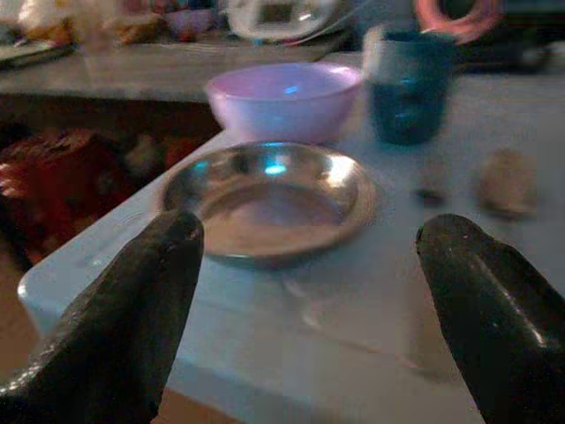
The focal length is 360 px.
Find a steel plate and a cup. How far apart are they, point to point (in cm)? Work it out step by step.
Steel plate: pixel (269, 200), depth ≈ 25.8 cm
Cup: pixel (407, 84), depth ≈ 29.6 cm
Gap across the image ≈ 14.9 cm
Depth gap = 29.6 - 25.8 = 3.8 cm
Straight-line distance = √(gap across the image² + depth gap²) = √(14.9² + 3.8²) = 15.4 cm
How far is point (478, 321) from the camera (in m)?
0.072
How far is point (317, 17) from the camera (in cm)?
78.9
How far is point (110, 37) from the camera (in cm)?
101.3
